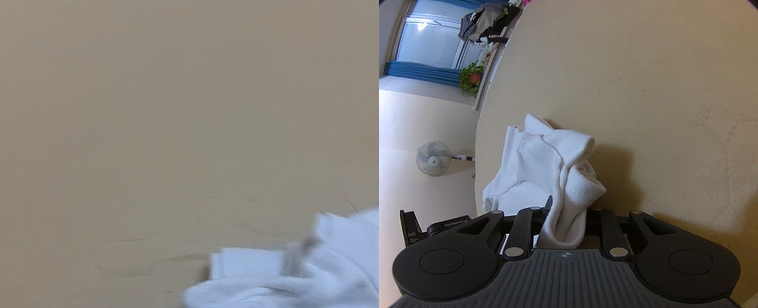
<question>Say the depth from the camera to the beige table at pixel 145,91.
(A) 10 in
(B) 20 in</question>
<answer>A</answer>
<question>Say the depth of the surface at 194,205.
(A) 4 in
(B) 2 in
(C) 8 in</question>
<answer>C</answer>
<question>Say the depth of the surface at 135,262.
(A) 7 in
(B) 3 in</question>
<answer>A</answer>
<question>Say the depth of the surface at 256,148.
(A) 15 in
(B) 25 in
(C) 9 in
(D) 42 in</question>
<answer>C</answer>
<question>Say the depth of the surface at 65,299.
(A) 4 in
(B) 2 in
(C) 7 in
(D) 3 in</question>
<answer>C</answer>
